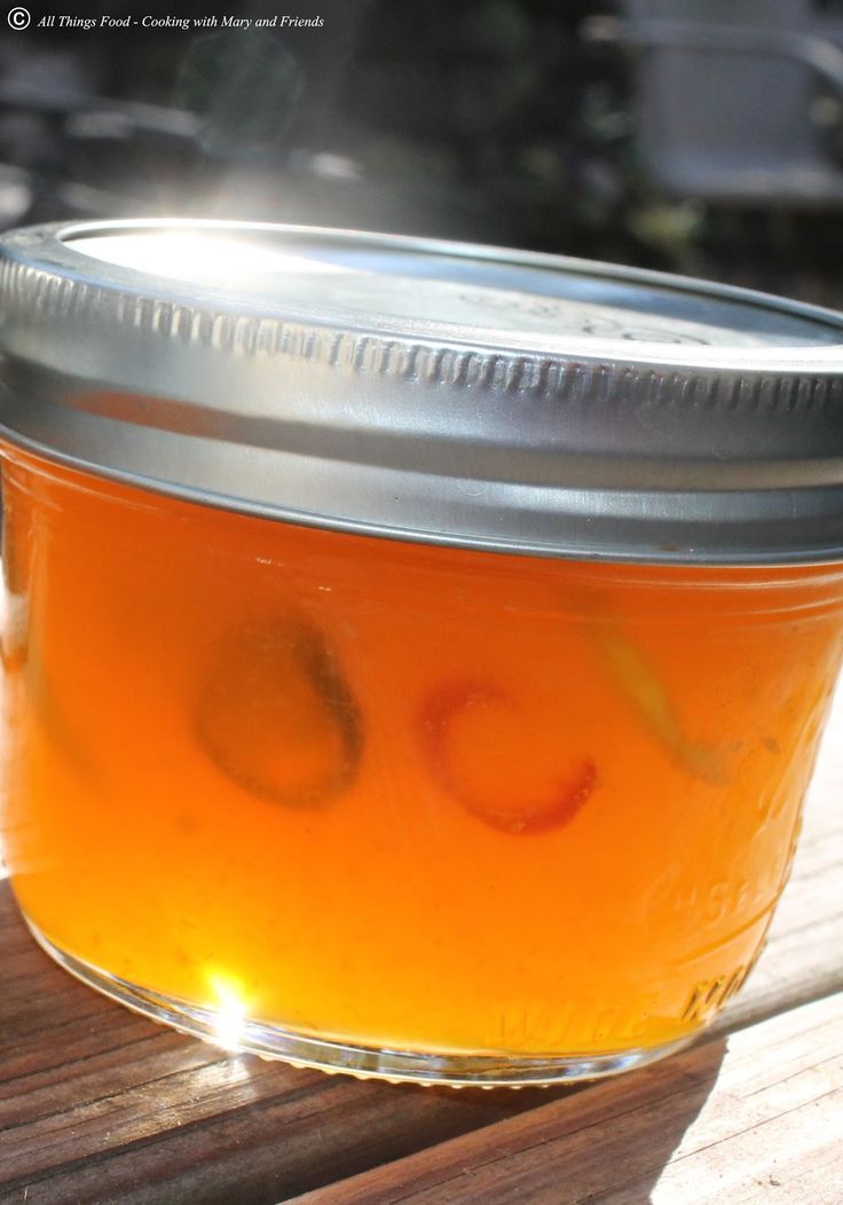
For the green pepper sliver at (x=280, y=714), the width is 1.6 centimetres.
In the real world, the longest dimension of the jar base at (x=347, y=1050) is about 6.9 centimetres.
A string stretched from the red pepper slice at (x=491, y=746) to the jar base at (x=347, y=1050) would measure 3.9 centimetres.
